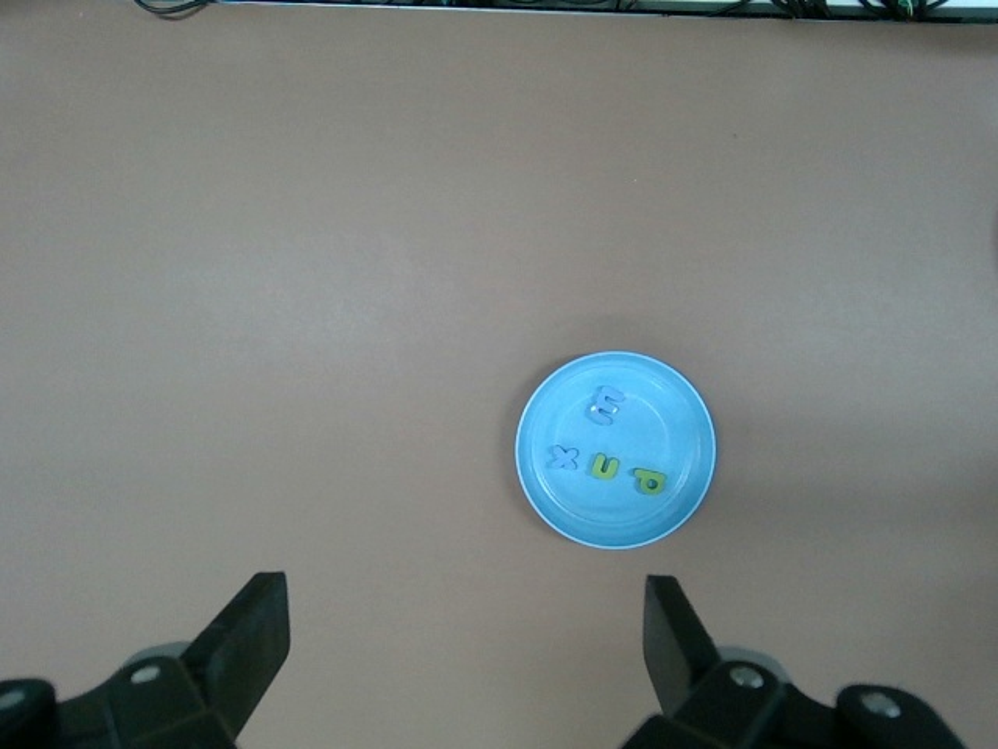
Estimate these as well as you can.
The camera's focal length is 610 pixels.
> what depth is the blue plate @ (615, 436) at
approx. 62.7 cm
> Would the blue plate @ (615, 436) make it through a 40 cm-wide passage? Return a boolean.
true
